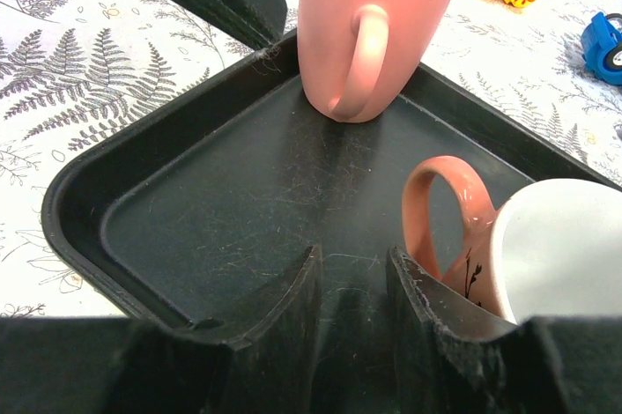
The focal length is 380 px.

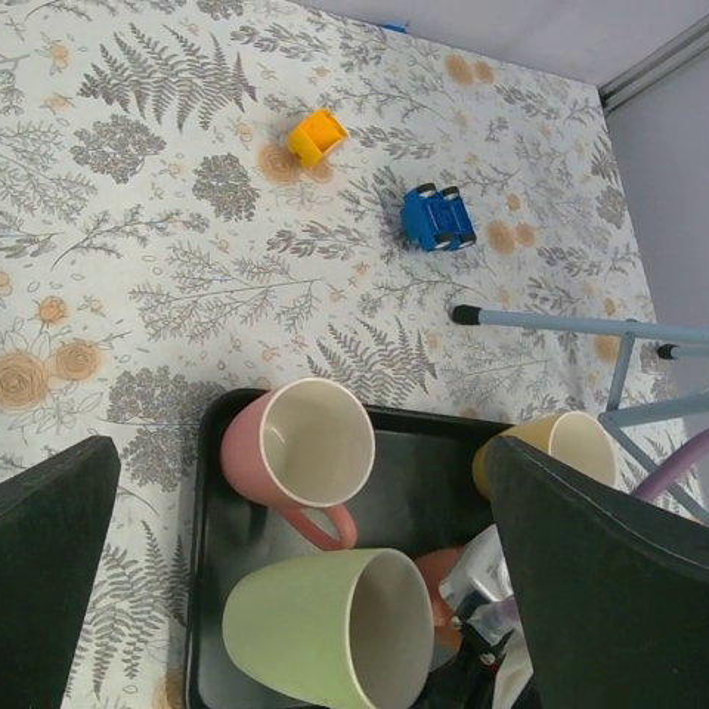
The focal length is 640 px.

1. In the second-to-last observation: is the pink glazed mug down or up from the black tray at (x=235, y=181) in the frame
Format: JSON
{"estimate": "up"}
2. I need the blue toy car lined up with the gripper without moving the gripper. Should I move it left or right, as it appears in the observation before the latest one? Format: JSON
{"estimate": "left"}
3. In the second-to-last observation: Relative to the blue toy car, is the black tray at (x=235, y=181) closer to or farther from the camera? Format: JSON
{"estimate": "closer"}
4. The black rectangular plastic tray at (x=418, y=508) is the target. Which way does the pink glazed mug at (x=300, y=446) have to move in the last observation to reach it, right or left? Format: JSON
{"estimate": "right"}
